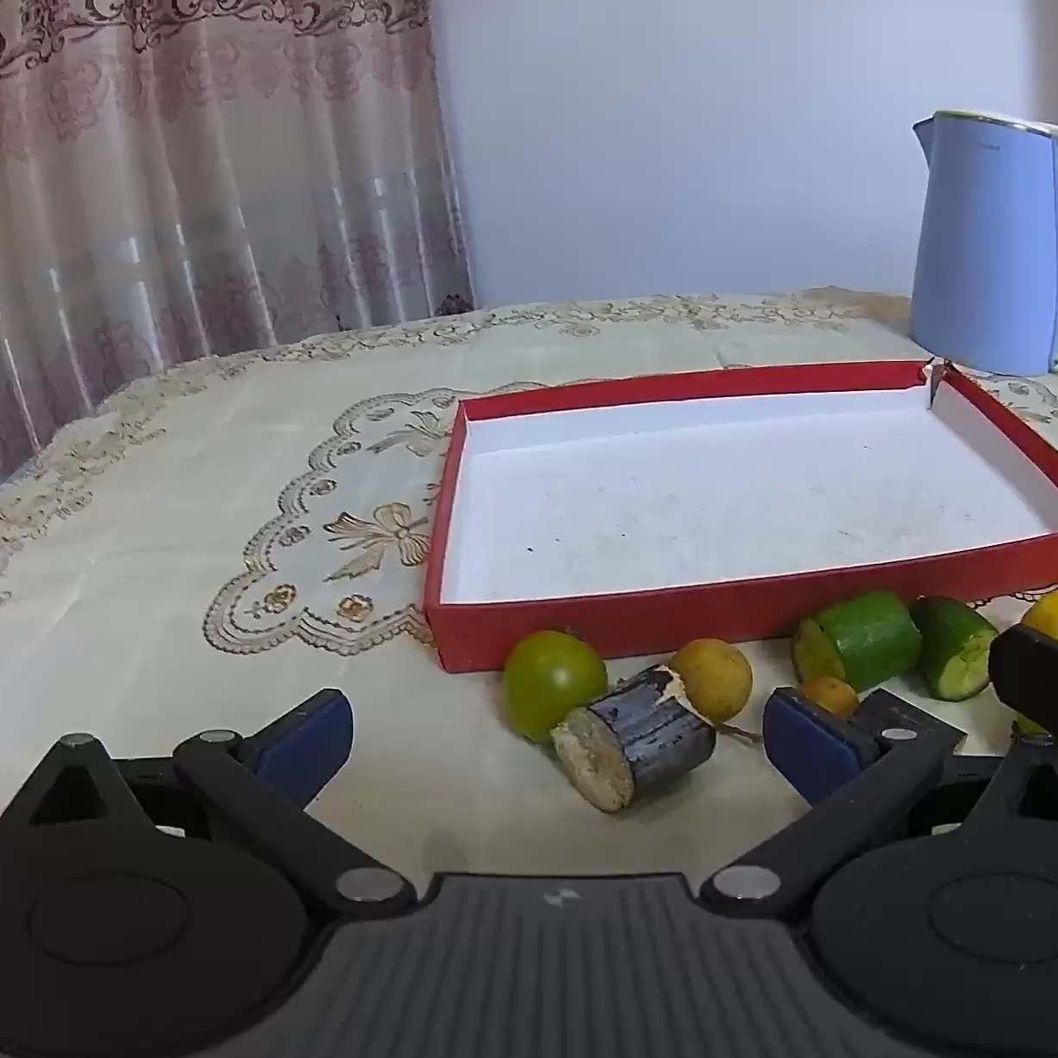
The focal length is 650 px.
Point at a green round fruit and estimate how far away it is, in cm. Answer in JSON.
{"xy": [553, 679], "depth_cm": 19.4}
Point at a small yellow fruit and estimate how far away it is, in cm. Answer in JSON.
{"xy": [712, 675], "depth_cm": 19.4}
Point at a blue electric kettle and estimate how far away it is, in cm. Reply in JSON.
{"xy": [1004, 245], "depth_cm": 39.5}
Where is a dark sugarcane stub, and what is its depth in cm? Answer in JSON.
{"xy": [639, 748], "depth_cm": 16.7}
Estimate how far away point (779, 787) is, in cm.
18.0
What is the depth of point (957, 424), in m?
0.348
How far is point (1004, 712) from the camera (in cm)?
18.7
